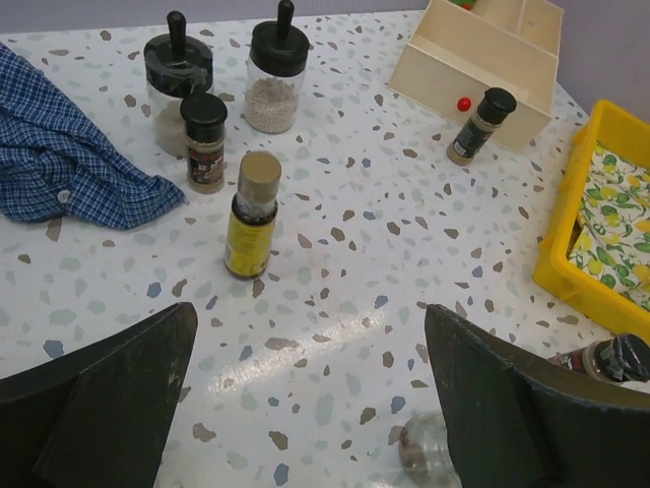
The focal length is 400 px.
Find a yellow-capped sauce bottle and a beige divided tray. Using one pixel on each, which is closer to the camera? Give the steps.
Yellow-capped sauce bottle: pixel (254, 214), depth ≈ 29.9 cm
Beige divided tray: pixel (461, 53), depth ≈ 67.2 cm
Comparison: 29.9 < 67.2
Answer: yellow-capped sauce bottle
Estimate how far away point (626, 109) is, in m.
0.698
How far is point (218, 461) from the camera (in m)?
0.315
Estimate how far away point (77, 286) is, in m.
0.351
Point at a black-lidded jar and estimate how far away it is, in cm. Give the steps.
Location: (204, 112)
Edge pixels: (186, 142), (223, 142)
Apparent span = 223 - 186 = 37 px
Actual span ≈ 3.4 cm
Distance = focal length × actual span / apparent span = 400 × 3.4 / 37 = 36.8 cm
